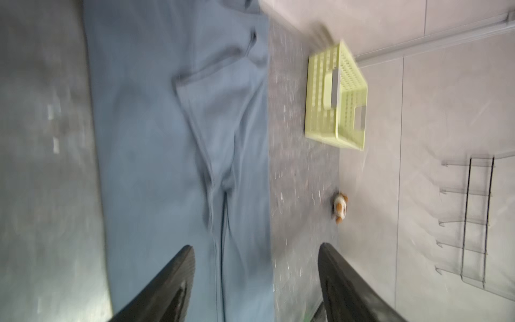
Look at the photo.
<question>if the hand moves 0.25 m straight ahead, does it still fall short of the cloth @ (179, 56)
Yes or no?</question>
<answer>No</answer>
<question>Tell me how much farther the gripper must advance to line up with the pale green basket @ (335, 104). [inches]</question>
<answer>13.0 in</answer>
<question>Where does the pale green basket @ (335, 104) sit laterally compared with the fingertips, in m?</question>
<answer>0.174 m right</answer>
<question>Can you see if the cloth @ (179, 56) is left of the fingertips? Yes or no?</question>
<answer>Yes</answer>
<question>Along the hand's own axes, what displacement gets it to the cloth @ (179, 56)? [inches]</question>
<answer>3.5 in left; 3.5 in up; 7.0 in forward</answer>
